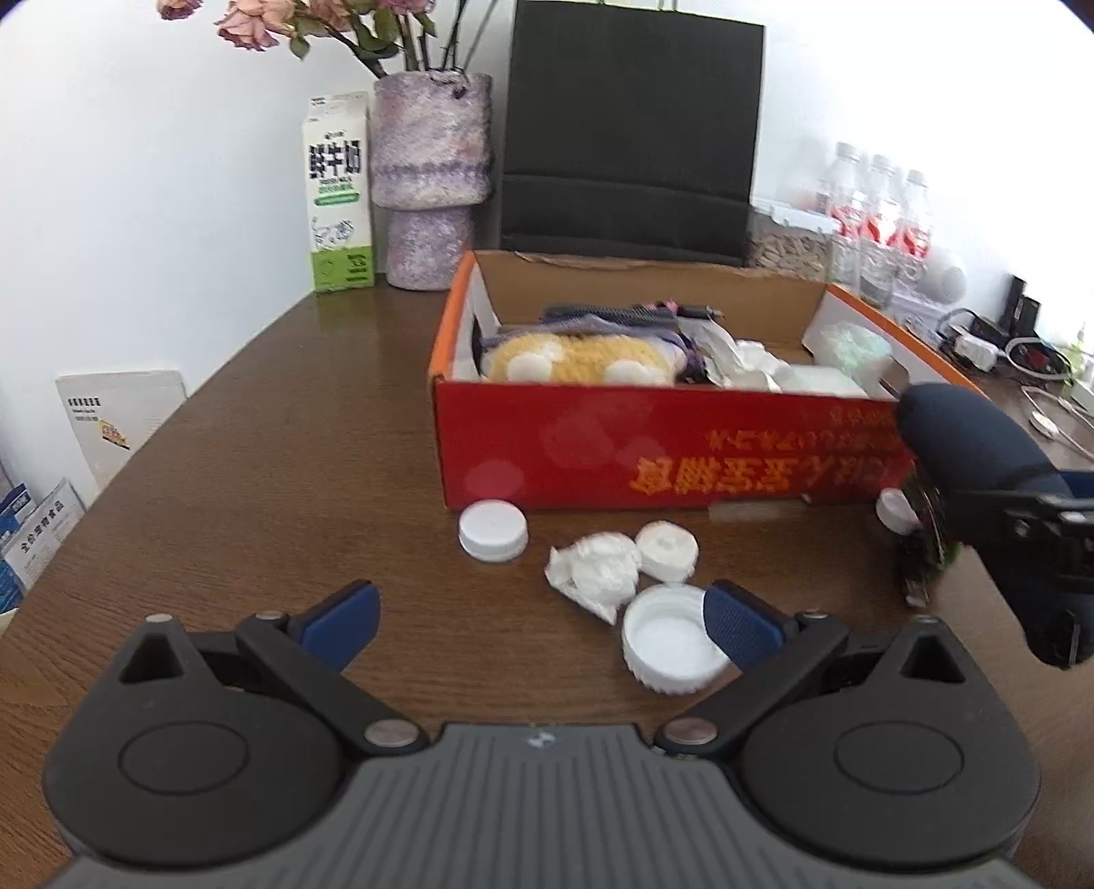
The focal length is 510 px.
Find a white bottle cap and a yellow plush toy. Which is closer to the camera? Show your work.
White bottle cap: pixel (491, 526), depth ~ 21.9 cm
Yellow plush toy: pixel (533, 356), depth ~ 25.5 cm
Compare the depths: 21.9 < 25.5
Answer: white bottle cap
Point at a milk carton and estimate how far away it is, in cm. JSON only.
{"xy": [336, 140], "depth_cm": 43.5}
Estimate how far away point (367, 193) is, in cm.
47.9
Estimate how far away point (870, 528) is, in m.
0.237
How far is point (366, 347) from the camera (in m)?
0.395
